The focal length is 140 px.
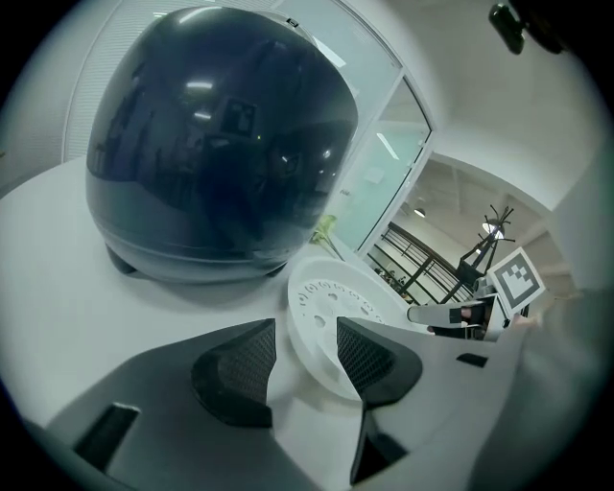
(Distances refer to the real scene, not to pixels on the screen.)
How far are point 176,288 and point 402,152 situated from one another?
2.244 m

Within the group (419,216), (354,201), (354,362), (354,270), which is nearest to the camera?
(354,362)

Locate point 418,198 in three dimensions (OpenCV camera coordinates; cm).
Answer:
(384.7, -167.8, 410.3)

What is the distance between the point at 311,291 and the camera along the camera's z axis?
19.2cm

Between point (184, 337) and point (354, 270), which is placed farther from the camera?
point (354, 270)

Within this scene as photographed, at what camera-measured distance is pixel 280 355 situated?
121mm

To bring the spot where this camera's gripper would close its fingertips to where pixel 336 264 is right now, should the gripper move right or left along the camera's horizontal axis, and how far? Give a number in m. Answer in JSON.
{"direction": "right", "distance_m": 0.042}

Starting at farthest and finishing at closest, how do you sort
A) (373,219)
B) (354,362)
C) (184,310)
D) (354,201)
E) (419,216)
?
(419,216) > (354,201) > (373,219) > (184,310) > (354,362)

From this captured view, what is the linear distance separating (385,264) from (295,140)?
225.4cm

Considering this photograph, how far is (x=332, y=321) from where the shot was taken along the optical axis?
0.158 metres

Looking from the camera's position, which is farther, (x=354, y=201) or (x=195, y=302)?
(x=354, y=201)

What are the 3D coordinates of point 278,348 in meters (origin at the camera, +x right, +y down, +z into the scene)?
(-0.027, 0.101, 0.127)

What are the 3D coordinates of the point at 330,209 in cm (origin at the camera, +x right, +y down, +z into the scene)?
(42.2, -67.0, 246.0)

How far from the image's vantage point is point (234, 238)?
8.9 centimetres

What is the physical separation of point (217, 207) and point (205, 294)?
4.43 inches

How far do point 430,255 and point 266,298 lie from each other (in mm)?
1977

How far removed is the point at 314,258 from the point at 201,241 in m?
0.164

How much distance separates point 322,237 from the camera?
0.377 m

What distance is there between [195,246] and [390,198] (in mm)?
2062

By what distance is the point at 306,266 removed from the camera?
0.663 ft

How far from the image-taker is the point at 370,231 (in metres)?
1.867

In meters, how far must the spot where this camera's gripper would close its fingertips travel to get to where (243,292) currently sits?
0.099

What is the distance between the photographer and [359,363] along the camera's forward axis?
0.069 metres

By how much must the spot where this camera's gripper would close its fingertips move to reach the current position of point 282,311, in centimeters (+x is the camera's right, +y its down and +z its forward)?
(-3.7, 2.4, 5.8)

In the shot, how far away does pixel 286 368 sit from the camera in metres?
0.112

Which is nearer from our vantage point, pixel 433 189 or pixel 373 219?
pixel 373 219

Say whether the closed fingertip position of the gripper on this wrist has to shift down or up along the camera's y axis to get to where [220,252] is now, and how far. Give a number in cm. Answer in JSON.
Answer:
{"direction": "up", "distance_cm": 5.0}
